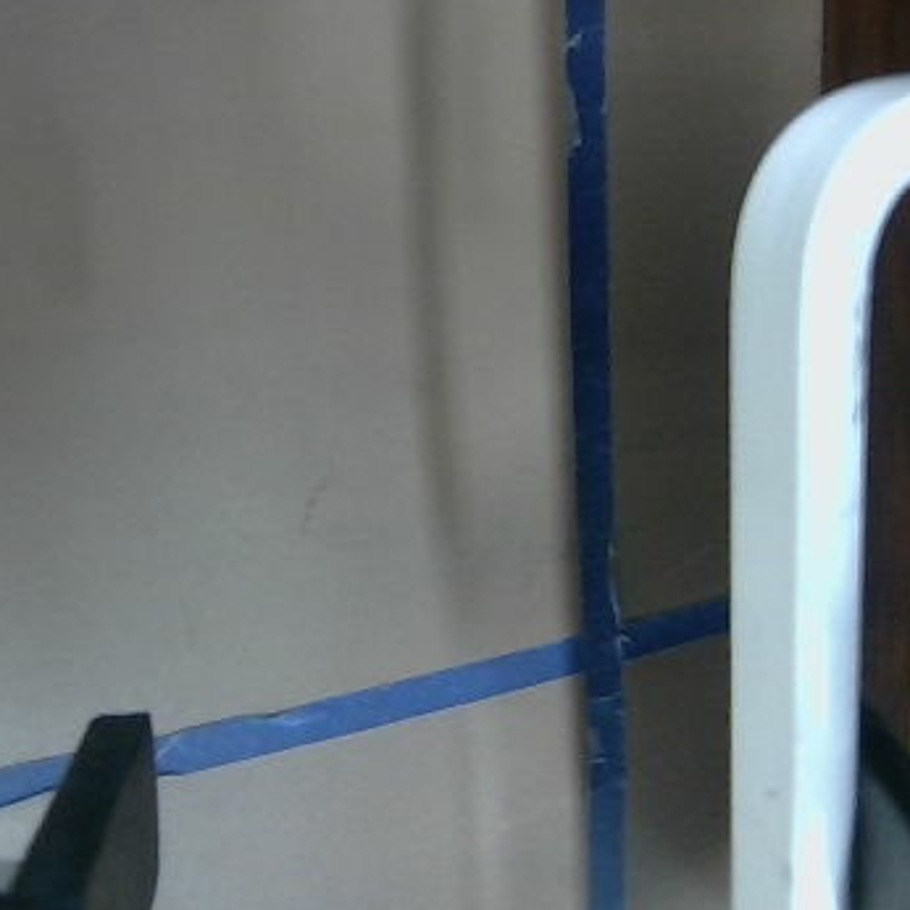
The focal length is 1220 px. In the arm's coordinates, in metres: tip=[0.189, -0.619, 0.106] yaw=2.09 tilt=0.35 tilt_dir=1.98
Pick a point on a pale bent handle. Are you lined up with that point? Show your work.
Pale bent handle: pixel (827, 188)
Going straight down, the gripper lands at: (257, 505)
Gap right in the image ~ 0.033 m
Gap up in the image ~ 0.073 m
Image right, in the arm's axes = (cos(yaw), sin(yaw)) = (cos(2.09), sin(2.09)) = (-0.496, 0.868)
Image up, in the arm's axes = (-sin(yaw), cos(yaw)) = (-0.868, -0.496)
Move = gap right * image right + gap up * image up = 0.033 * (-0.496, 0.868) + 0.073 * (-0.868, -0.496) = (-0.080, -0.008) m
Goal = tip + move = (0.189, -0.619) + (-0.080, -0.008) = (0.109, -0.627) m
Length of the move = sqrt((-0.080)**2 + (-0.008)**2) = 0.080 m
Lined up (within 0.02 m)? 0.080 >= 0.02, so no
